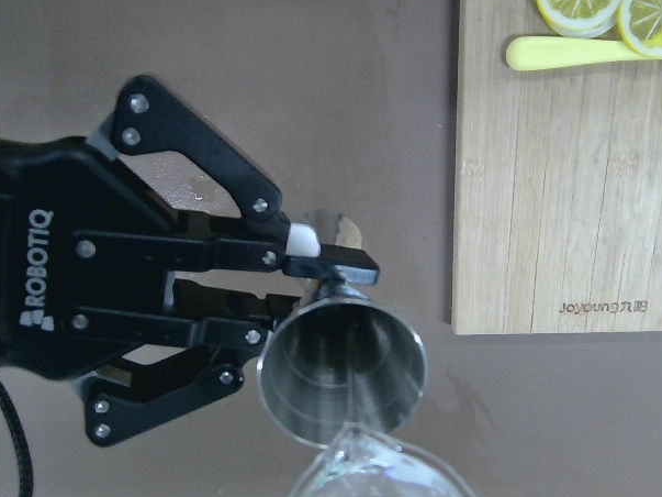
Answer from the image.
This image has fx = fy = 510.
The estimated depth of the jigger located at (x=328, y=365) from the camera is 174 millimetres.
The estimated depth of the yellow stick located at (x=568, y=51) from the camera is 353 millimetres.
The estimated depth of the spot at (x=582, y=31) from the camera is 349 millimetres.
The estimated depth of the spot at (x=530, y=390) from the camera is 471 millimetres.
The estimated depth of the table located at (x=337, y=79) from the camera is 390 millimetres.
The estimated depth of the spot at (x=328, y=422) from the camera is 154 millimetres.
